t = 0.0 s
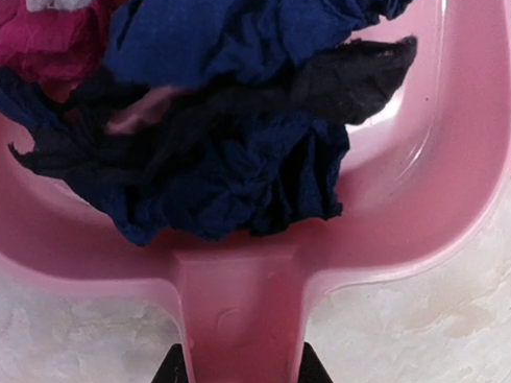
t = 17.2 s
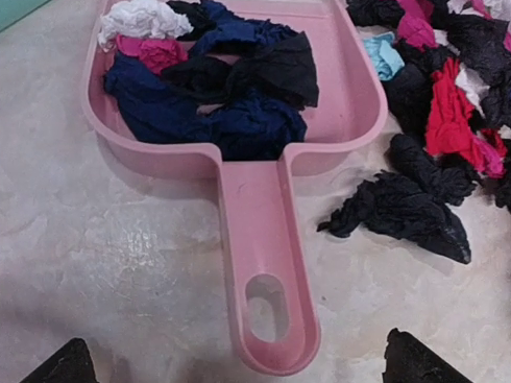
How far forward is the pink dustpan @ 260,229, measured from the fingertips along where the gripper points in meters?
0.047 m
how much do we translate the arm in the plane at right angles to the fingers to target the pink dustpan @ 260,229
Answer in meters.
right 0.008 m / up 0.013 m
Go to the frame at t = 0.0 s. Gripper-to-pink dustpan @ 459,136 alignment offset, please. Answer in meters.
right 0.066 m / up 0.056 m
